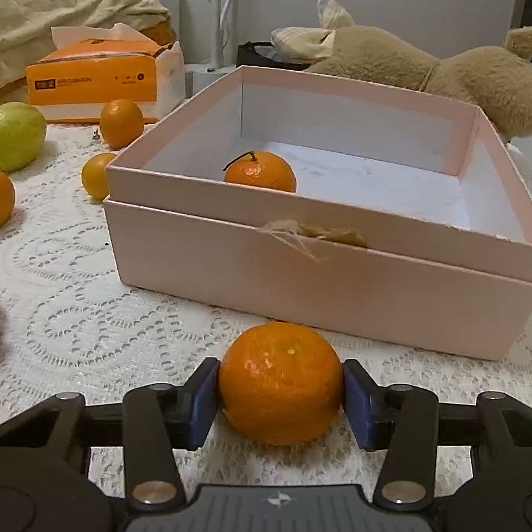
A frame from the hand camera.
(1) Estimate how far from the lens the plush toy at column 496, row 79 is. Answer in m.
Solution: That's 0.286 meters.
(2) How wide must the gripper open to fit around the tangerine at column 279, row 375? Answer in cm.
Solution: Just about 3.6 centimeters.
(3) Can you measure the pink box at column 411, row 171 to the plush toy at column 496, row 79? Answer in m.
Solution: roughly 0.109 meters
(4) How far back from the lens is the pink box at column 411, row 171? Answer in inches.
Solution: 12.8 inches, roughly.
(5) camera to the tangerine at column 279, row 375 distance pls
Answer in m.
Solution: I'd say 0.116 meters.
